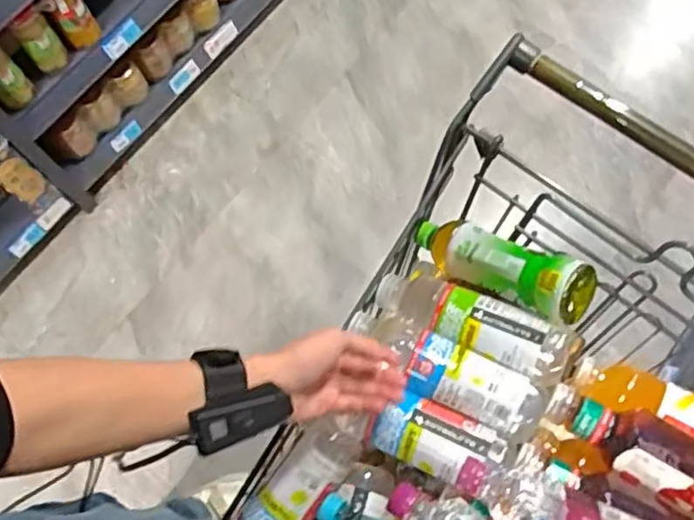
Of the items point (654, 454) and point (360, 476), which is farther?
point (360, 476)

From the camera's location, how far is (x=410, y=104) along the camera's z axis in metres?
1.69

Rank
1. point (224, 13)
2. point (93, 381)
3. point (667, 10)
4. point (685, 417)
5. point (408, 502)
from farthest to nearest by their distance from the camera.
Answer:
point (667, 10) > point (224, 13) > point (685, 417) > point (408, 502) > point (93, 381)

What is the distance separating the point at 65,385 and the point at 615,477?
19.83 inches

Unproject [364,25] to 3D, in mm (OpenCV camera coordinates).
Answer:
(47, -625, 1776)

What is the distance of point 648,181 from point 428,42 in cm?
65.1

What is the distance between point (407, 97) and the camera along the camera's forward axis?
66.53 inches

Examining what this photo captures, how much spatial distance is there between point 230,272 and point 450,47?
80.7 centimetres

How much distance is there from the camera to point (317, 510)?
65.2 centimetres

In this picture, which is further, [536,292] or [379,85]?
[379,85]

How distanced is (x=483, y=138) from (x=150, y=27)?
37.66 inches

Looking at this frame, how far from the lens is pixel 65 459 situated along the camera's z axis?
0.43 metres

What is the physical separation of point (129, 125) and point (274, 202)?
387mm

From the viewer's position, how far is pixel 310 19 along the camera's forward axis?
1.79 m

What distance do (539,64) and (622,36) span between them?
127.1cm

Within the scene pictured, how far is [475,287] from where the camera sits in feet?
2.38

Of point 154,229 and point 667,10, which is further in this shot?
point 667,10

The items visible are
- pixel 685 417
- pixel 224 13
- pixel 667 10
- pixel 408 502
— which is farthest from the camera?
pixel 667 10

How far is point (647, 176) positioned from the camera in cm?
162.3

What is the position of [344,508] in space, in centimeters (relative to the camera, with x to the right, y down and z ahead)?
(-0.3, 24.3, 65.1)

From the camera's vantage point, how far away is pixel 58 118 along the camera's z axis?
1365 millimetres

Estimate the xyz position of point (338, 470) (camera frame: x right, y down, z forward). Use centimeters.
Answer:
(-0.9, 20.9, 66.1)

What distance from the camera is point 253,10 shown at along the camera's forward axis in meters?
1.72
